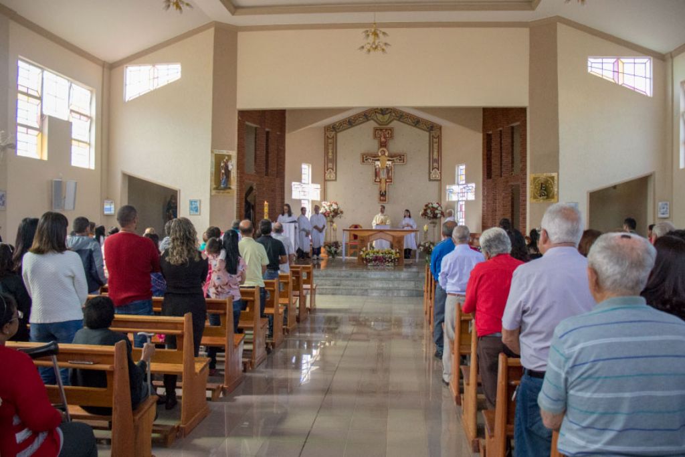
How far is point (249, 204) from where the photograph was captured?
53.3 feet

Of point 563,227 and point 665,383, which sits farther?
point 563,227

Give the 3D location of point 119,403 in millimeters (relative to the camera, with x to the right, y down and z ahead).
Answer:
(-1278, 1004, 3393)

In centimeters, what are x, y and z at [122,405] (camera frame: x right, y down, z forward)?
(-127, 102, 342)

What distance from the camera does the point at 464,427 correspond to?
472 centimetres

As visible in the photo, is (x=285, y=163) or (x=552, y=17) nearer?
(x=552, y=17)

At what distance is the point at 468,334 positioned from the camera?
561cm

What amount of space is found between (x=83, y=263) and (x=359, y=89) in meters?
10.2

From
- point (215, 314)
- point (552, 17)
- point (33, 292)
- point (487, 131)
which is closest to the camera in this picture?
point (33, 292)

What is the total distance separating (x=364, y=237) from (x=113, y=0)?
869 cm

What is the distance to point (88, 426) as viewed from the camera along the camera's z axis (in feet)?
9.29

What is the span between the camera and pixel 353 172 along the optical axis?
20953 millimetres

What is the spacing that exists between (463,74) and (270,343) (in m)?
9.16

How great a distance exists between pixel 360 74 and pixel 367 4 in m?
1.67

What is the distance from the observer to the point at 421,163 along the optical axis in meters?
20.7

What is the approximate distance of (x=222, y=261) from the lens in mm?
6051

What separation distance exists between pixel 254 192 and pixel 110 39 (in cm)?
524

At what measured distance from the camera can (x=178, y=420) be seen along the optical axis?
15.6ft

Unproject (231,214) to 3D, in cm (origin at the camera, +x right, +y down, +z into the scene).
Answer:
(-272, -34, 1447)

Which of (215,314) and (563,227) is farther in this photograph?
(215,314)

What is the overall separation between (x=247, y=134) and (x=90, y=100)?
413cm

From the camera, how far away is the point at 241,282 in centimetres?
661

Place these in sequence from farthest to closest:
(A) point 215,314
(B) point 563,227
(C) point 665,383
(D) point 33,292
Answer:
(A) point 215,314 > (D) point 33,292 > (B) point 563,227 > (C) point 665,383
